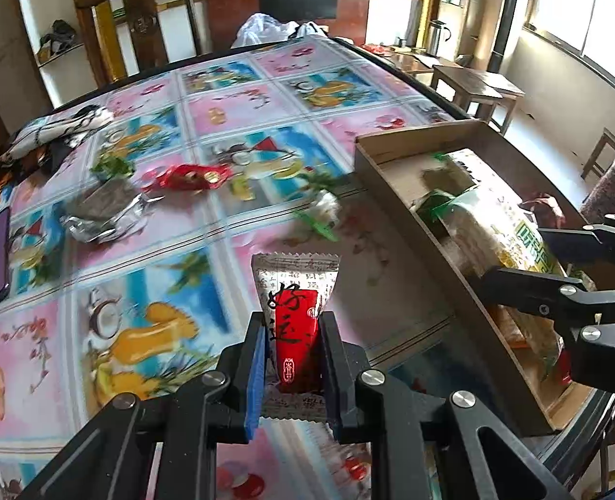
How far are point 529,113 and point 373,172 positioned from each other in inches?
125.30

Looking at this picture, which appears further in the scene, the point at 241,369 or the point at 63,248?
the point at 63,248

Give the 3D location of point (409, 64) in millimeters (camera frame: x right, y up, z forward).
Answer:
(697, 1227, 1636)

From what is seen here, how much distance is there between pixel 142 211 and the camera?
25.6 cm

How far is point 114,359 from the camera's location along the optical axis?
175mm

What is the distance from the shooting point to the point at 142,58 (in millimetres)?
793

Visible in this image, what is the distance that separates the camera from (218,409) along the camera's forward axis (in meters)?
0.07

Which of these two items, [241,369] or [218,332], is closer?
[241,369]

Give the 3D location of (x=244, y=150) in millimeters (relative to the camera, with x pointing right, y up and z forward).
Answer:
(-70, 111, 314)

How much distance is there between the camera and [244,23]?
1.26m

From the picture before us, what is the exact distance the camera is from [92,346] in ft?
0.58

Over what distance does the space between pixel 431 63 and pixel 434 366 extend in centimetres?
222.2

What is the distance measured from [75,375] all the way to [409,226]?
29.2 cm

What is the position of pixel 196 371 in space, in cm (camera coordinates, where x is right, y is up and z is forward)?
(-7.4, -8.2, 17.8)

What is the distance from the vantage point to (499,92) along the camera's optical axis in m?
1.30

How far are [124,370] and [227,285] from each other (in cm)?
10.3

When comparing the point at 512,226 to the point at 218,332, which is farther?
the point at 218,332

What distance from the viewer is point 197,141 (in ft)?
1.06

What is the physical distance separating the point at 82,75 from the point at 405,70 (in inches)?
72.20

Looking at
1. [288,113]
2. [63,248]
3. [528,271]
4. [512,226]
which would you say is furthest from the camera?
[288,113]

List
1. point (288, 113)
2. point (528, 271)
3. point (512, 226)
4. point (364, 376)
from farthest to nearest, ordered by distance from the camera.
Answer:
point (288, 113) → point (512, 226) → point (528, 271) → point (364, 376)

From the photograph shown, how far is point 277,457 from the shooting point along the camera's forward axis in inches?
5.87

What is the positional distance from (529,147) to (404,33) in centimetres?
134.1
